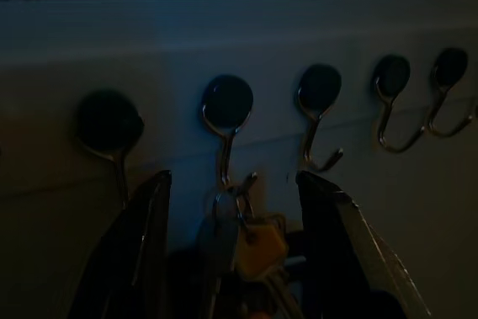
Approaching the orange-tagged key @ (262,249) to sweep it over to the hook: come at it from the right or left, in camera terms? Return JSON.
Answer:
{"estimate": "left"}
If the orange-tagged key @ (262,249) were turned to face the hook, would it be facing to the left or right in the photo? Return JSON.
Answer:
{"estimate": "right"}
